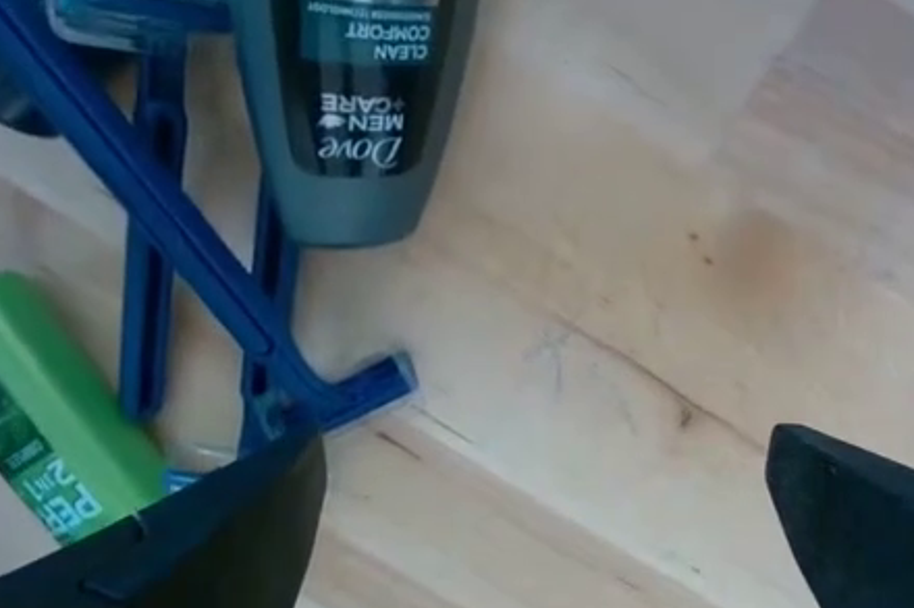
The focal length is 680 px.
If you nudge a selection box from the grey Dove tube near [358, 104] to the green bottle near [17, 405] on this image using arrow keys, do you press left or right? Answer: left
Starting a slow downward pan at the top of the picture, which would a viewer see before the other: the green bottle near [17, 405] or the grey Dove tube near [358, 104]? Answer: the grey Dove tube
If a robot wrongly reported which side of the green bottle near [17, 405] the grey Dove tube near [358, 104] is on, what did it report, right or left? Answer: left
